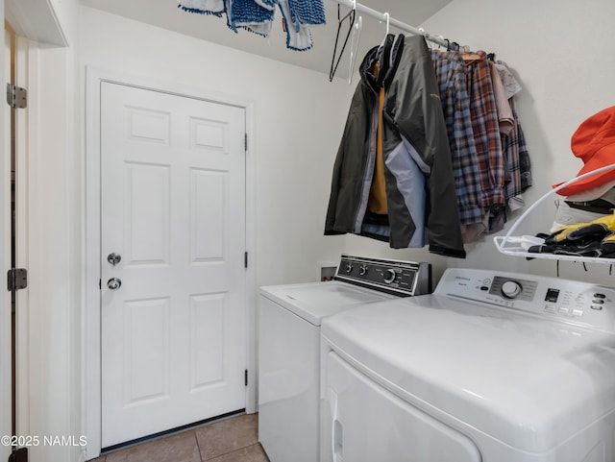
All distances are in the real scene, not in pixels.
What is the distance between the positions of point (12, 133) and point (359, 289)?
1.70 m

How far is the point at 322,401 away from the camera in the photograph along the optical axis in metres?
1.04

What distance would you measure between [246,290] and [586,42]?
207cm

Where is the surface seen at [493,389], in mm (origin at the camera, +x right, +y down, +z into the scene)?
(356, 303, 579)

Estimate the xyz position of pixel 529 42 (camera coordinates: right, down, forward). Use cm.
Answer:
(98, -83, 133)

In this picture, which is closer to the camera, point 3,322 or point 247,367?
point 3,322

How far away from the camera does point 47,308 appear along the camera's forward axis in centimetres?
128

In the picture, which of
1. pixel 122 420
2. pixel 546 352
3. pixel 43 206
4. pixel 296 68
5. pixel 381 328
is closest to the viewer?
pixel 546 352

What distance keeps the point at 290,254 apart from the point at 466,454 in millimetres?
1729

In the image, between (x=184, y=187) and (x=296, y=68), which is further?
(x=296, y=68)

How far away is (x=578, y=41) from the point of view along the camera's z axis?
3.86 feet

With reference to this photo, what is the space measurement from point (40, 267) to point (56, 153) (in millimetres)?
492

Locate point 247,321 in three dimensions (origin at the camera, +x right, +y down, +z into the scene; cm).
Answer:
(-41, 62, 206)

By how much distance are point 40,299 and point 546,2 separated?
2459 millimetres

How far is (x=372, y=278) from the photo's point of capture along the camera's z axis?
5.45 ft

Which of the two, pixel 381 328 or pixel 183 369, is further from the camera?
pixel 183 369

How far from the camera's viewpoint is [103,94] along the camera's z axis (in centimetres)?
170

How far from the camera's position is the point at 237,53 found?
6.72 feet

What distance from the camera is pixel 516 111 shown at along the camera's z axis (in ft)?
4.55

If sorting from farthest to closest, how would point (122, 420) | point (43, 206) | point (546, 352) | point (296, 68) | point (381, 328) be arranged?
point (296, 68) → point (122, 420) → point (43, 206) → point (381, 328) → point (546, 352)

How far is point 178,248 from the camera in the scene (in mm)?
1874

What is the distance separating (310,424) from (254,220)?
4.25 ft

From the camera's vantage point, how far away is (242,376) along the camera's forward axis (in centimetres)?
205
